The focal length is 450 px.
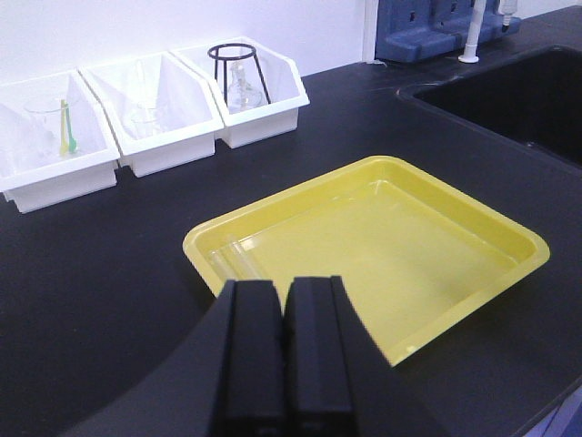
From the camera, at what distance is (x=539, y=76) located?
111.0 cm

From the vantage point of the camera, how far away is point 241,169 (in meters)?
0.691

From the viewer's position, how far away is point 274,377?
8.7 cm

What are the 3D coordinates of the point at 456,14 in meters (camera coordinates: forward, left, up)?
(1.135, -0.439, 0.470)

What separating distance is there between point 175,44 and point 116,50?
0.344 feet

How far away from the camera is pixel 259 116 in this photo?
2.346 ft

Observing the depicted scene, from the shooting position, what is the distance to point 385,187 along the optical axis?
63.5cm

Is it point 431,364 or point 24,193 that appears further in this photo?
point 24,193

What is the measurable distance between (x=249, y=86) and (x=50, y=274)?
456 mm

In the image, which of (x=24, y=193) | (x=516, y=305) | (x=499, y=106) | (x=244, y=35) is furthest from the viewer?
(x=499, y=106)

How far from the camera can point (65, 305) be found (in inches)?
18.98

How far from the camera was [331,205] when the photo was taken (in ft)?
1.980

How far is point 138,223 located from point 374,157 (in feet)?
1.110

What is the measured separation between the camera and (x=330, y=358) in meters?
0.087

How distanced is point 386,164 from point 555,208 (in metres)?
0.221

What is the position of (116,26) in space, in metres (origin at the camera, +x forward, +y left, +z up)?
(0.759, 0.280, 0.294)

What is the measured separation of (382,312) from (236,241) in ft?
0.629

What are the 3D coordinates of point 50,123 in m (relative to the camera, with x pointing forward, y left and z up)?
(0.703, 0.363, 0.121)

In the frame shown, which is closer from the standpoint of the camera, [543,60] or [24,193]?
[24,193]

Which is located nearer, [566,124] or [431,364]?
[431,364]

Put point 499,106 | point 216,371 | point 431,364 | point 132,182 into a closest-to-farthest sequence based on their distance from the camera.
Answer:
point 216,371 → point 431,364 → point 132,182 → point 499,106

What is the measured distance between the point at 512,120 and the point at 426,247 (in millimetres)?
789

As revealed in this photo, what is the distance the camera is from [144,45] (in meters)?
0.797
